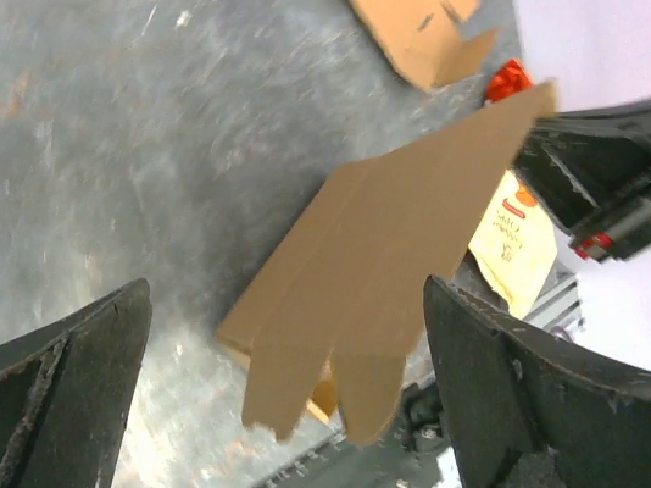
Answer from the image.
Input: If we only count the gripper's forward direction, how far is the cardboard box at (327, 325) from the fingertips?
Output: About 0.041 m.
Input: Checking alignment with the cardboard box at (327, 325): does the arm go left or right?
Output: Right.
